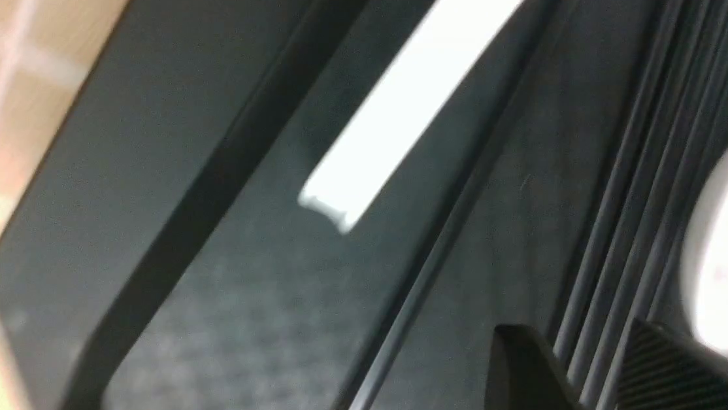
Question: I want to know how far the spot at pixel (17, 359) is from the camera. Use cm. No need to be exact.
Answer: around 12 centimeters

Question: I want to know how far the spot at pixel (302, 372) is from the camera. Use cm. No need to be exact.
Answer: around 17 centimeters

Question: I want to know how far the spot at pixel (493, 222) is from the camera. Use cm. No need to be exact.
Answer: around 16 centimeters

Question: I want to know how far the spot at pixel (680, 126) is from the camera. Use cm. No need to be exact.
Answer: around 15 centimeters

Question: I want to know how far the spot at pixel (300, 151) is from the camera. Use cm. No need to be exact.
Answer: around 14 centimeters

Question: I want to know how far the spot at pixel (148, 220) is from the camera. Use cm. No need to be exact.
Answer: around 12 centimeters

